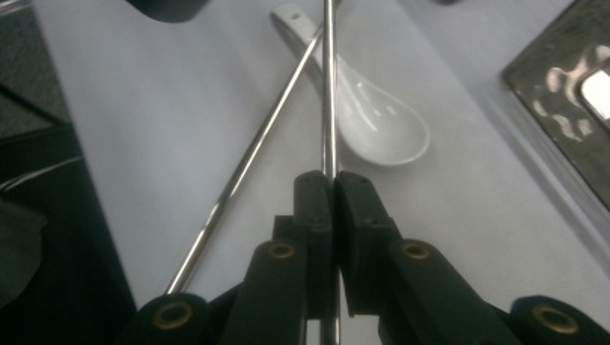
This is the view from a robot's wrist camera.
Q1. distance from camera to the point at (598, 67) (centimeters)? Return JSON.
A1. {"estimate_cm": 15.8}

Q2. distance from camera to the point at (42, 17) (centimeters)? Return JSON.
A2. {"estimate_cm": 19.9}

Q3. distance from camera to the point at (198, 226) (centimeters)? Return JSON.
A3. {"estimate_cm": 16.6}

Q4. distance from camera to the point at (594, 293) (centimeters)? Return JSON.
A4. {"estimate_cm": 17.1}

Q5. distance from camera to the point at (29, 151) (centimeters)? Return JSON.
A5. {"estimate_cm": 30.0}

